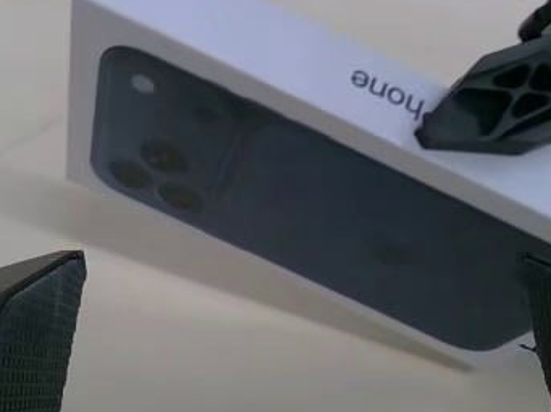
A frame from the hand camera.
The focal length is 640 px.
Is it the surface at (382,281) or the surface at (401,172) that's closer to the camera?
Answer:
surface at (401,172)
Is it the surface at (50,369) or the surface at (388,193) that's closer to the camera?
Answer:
surface at (50,369)
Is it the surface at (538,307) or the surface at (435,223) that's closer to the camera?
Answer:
surface at (538,307)
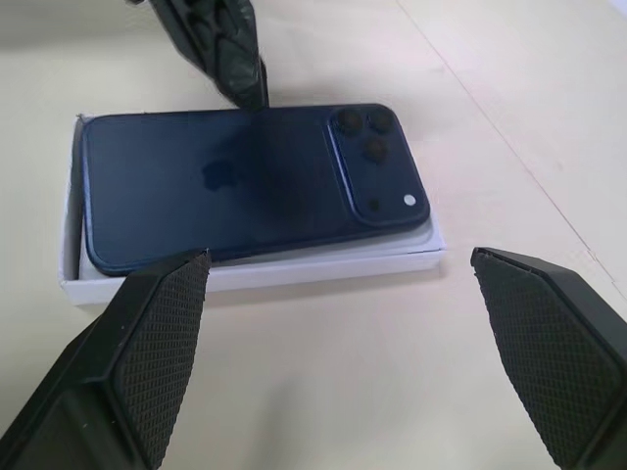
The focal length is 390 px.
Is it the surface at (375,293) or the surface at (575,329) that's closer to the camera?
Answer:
surface at (575,329)
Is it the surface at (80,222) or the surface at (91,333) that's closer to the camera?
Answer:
surface at (91,333)
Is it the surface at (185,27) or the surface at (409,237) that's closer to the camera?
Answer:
surface at (185,27)
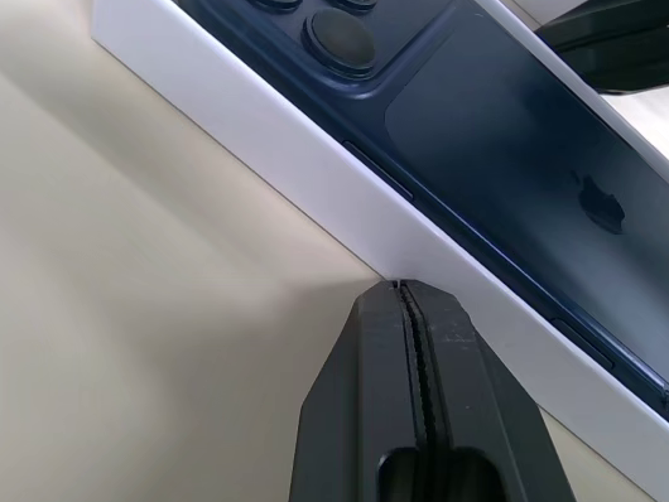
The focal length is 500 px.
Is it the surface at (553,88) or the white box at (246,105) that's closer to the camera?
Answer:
white box at (246,105)
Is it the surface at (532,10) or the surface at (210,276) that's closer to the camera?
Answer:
surface at (210,276)
